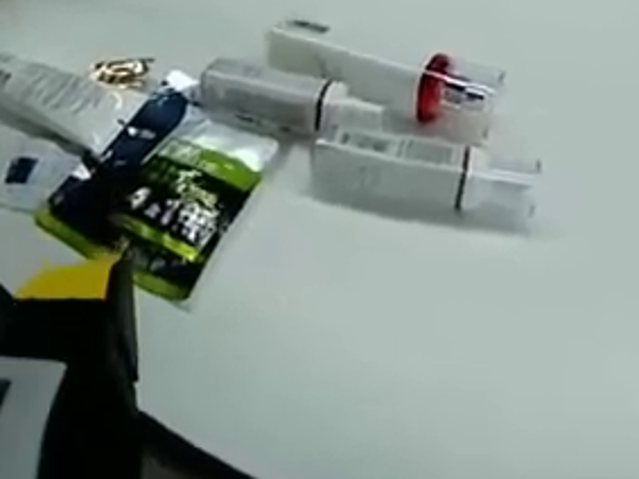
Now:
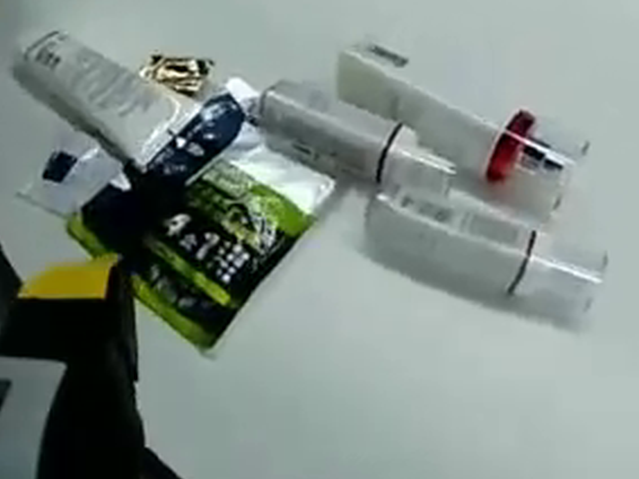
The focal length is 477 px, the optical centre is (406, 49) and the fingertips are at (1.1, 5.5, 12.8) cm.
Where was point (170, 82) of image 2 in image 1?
[115, 81]
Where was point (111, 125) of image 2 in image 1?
[65, 123]
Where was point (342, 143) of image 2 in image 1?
[279, 103]
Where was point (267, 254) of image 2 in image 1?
[225, 210]
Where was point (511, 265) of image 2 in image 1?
[451, 180]
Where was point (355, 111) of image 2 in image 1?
[287, 76]
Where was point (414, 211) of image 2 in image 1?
[354, 145]
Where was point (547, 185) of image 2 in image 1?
[473, 117]
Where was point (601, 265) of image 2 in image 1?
[536, 168]
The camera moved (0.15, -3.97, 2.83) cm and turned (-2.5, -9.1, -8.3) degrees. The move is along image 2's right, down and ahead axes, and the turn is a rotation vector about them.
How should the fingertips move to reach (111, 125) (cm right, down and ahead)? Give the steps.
Same point in image 1: (65, 123)
Lens distortion: too large to triangulate
Depth by eye ≈ 25.1 cm
Right of the camera ≈ -18.2 cm
Down from the camera ≈ 4.7 cm
From the fingertips = (right, down, depth) - fingertips = (-18.2, 4.7, 25.1) - (1.1, 5.5, 12.8) = (-19.3, -0.8, 12.3) cm
Between the fingers? no
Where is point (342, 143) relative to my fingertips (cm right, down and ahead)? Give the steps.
Same point in image 1: (279, 103)
Lens distortion: small
Without the rotation = (279, 103) rotated by (2.5, 9.1, 8.3) degrees = (353, 68)
Disparity in y = 68 - 143 = -75 px
Pixels from centre = 68 - 49 = 19 px
Depth = (focal length × move down - pixels from centre × move ahead) / disparity = (477 × (-3.97) - 19 × 2.83) / (-75) = (-1893.69 - 53.77) / (-75) = -1947.46 / (-75) = 26.0 cm
Right of the camera ≈ -3.6 cm
Down from the camera ≈ 5.2 cm
From the fingertips = (right, down, depth) - fingertips = (-3.6, 5.2, 26.0) - (1.1, 5.5, 12.8) = (-4.7, -0.3, 13.2) cm
Between the fingers? no
